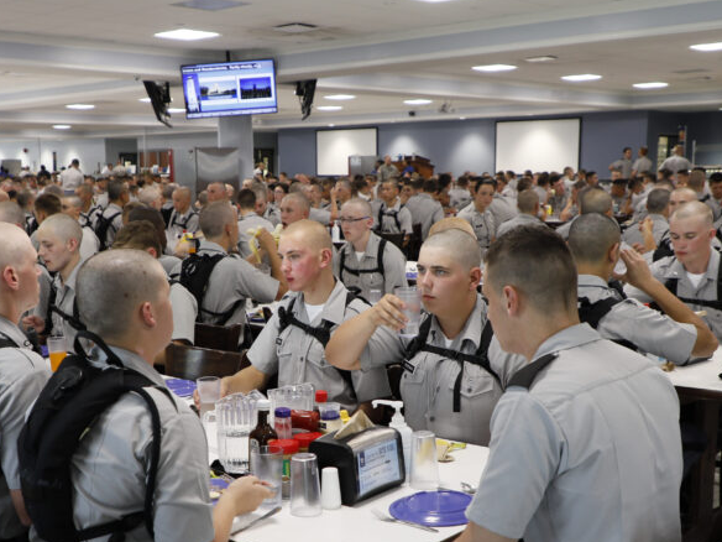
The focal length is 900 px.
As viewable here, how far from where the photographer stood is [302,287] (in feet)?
11.2

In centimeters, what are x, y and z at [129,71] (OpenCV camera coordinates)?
(-289, -248, 1121)

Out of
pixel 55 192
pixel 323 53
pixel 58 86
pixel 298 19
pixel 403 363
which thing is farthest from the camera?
pixel 58 86

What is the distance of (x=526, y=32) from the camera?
9878mm

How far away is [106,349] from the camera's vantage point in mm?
1890

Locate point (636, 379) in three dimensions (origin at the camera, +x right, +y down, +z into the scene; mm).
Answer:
(555, 221, 1841)

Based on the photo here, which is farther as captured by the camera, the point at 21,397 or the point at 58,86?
the point at 58,86

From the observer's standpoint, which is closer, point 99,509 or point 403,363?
point 99,509

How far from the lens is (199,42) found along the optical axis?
1075 cm

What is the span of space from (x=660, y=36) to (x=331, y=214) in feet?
14.2

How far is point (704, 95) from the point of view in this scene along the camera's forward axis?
63.2 ft

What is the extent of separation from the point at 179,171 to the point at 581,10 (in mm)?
5986

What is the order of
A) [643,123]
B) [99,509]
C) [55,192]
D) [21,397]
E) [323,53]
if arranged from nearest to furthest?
[99,509]
[21,397]
[55,192]
[323,53]
[643,123]

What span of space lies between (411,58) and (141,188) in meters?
3.56

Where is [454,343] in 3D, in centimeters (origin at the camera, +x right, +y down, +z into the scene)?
(31, 25, 304)

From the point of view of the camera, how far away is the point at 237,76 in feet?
36.8

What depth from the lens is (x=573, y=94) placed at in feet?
62.9

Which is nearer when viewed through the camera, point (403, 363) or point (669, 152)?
point (403, 363)

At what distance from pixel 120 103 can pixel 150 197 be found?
10043 millimetres

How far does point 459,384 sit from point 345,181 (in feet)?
34.5

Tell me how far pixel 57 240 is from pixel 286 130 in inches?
941

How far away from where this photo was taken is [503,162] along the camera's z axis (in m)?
24.3

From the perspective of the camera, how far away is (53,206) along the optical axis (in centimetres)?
691
